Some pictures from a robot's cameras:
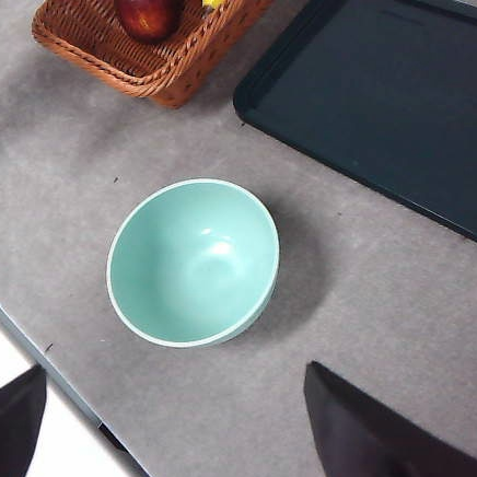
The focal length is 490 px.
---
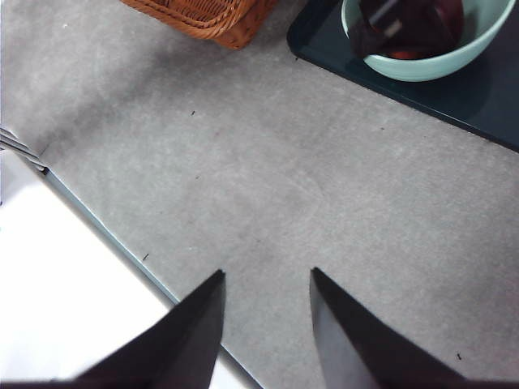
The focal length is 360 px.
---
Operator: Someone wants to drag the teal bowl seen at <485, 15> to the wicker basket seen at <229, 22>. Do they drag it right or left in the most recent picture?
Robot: Left
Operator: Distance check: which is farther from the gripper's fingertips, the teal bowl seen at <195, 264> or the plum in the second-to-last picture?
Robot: The plum
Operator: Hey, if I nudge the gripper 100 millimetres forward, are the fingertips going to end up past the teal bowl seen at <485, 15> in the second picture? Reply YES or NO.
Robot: NO
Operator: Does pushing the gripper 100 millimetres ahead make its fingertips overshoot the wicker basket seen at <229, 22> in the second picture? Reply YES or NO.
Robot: NO
